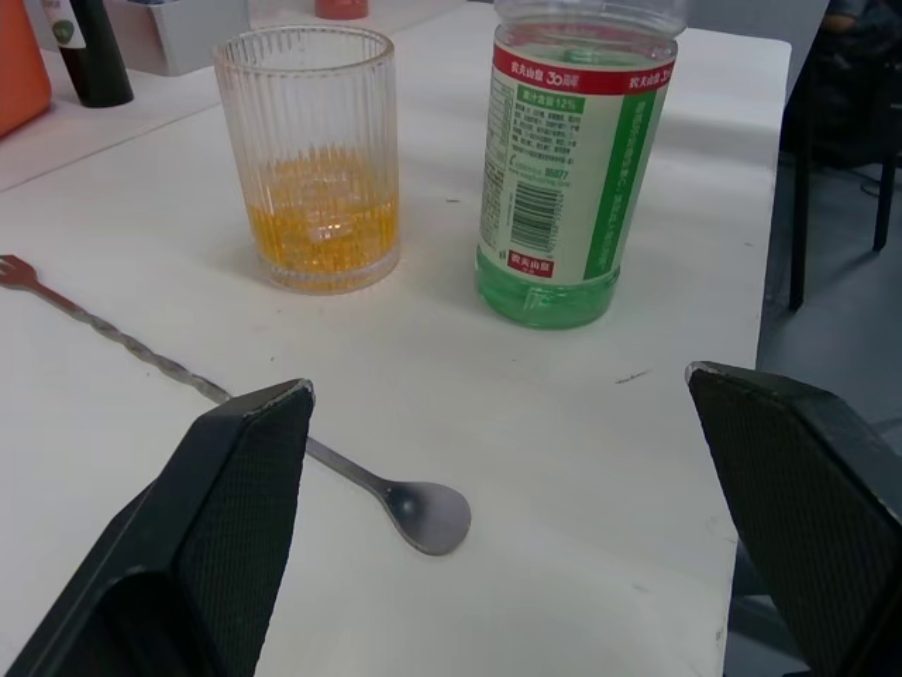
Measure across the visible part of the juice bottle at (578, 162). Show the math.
Physical size ≈ 5.7 cm
Endpoints: (486, 154), (644, 169)
Apparent size = sqrt((644 - 486)^2 + (169 - 154)^2) = 159 px
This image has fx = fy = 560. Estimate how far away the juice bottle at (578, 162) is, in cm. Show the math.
Depth = focal length * physical size / apparent size = 560 * 5.7 / 159 = 20.1 cm
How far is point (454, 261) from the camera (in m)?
0.270
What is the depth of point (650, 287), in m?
0.254
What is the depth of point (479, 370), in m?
0.212
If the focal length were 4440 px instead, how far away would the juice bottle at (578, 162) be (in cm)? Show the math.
Depth = focal length * physical size / apparent size = 4440 * 5.7 / 159 = 159.2 cm
